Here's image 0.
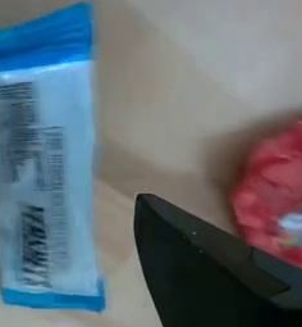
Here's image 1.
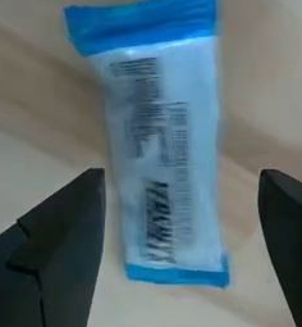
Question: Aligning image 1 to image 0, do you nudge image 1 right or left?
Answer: left

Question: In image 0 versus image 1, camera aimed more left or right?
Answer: right

